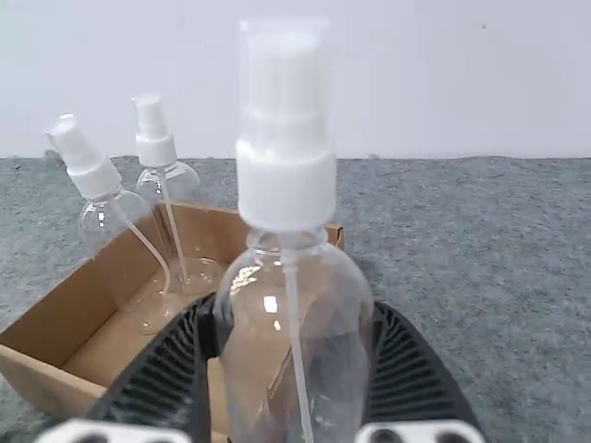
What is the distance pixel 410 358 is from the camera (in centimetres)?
9.8

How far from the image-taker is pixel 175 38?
438 mm

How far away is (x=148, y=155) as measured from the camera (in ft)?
0.843

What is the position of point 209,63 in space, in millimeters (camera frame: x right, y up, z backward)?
(-102, 171, -449)

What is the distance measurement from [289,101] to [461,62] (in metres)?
0.383

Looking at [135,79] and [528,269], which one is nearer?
[528,269]

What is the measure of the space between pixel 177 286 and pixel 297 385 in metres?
0.226

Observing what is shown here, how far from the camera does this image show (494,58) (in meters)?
0.405

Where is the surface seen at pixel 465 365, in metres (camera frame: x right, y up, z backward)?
(0.095, -0.084, -0.247)

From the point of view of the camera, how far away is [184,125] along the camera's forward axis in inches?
19.57

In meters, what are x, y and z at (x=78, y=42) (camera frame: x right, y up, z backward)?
(-0.247, 0.196, -0.457)

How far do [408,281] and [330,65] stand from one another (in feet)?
0.806

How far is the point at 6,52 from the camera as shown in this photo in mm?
476

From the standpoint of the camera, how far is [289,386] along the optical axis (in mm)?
111

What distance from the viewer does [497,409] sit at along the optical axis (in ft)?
0.733

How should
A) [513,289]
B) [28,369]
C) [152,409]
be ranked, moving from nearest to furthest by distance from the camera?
[152,409] → [28,369] → [513,289]

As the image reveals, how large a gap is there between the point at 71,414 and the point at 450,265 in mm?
263

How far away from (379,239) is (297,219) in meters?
0.257

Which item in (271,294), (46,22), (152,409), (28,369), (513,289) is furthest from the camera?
(46,22)

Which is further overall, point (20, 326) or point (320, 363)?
point (20, 326)

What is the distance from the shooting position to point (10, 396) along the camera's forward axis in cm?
25.6

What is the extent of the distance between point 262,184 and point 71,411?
196mm

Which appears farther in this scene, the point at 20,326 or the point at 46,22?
the point at 46,22
